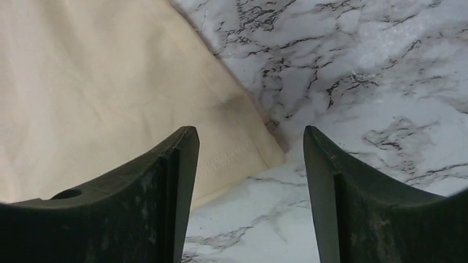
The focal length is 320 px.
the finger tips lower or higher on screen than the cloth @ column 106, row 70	lower
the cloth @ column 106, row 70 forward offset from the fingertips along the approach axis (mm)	39
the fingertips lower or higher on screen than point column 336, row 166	higher
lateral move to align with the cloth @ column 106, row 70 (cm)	7.8 left
